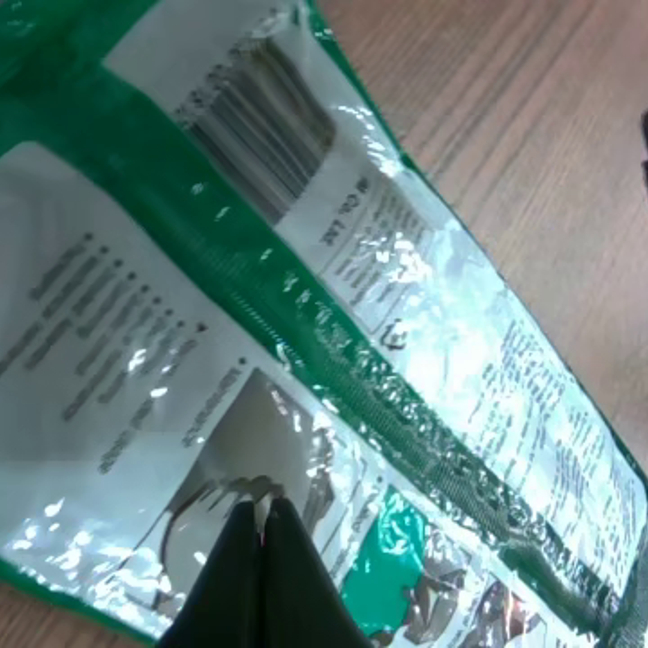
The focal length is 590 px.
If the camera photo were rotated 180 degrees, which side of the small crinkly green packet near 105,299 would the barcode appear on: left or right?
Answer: Left.
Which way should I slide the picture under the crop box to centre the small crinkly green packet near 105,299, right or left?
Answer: Right.
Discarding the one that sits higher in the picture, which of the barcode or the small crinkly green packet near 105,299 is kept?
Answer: The small crinkly green packet.
